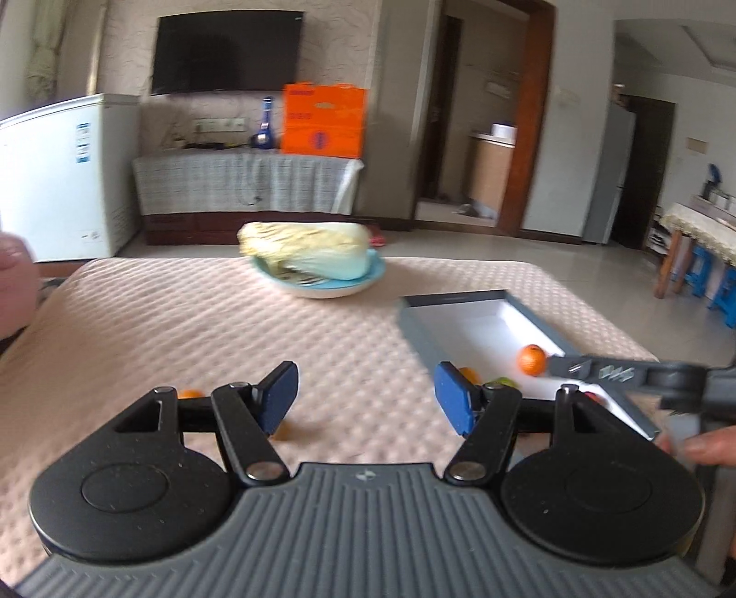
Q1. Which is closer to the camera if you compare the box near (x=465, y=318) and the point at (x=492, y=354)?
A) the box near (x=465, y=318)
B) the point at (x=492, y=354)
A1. B) the point at (x=492, y=354)

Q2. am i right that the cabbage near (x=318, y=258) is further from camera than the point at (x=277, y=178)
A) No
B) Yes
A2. A) No

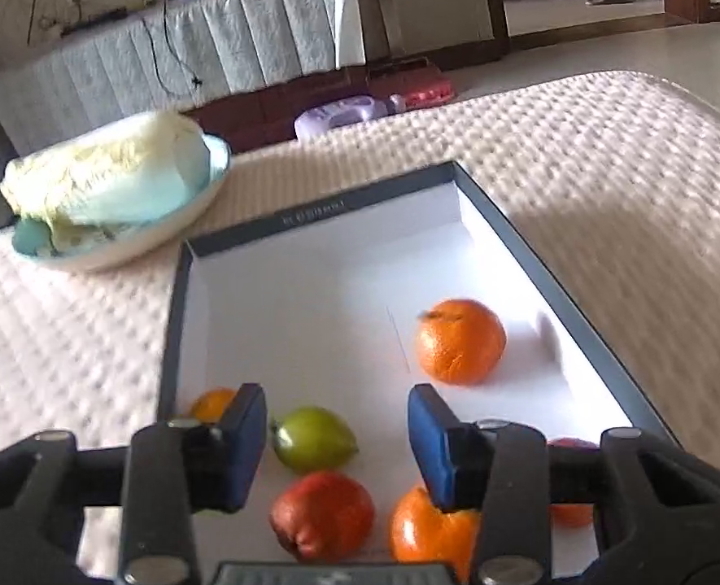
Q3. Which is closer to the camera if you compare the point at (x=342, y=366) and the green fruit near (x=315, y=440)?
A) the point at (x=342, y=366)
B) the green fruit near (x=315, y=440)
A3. B) the green fruit near (x=315, y=440)

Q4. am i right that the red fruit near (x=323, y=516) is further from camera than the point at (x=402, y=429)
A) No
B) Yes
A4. A) No

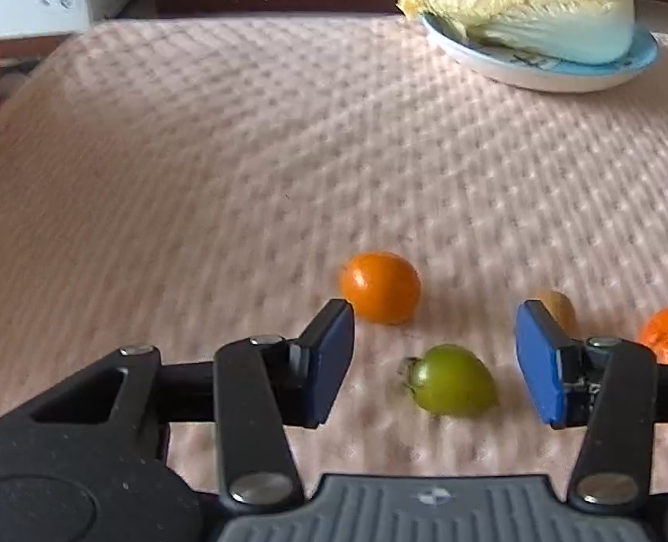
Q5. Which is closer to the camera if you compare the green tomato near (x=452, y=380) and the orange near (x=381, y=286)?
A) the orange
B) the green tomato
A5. B) the green tomato

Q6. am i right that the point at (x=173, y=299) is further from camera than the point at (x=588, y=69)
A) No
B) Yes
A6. A) No

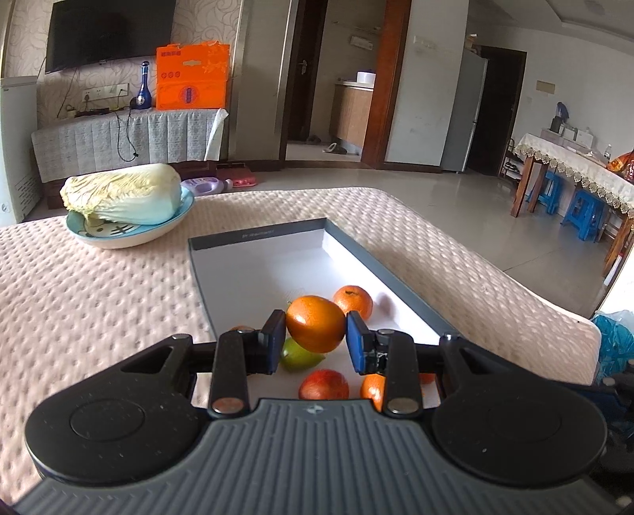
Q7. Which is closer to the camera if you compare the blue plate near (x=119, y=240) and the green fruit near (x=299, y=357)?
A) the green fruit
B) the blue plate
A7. A) the green fruit

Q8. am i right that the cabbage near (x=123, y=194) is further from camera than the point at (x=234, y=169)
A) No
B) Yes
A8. A) No

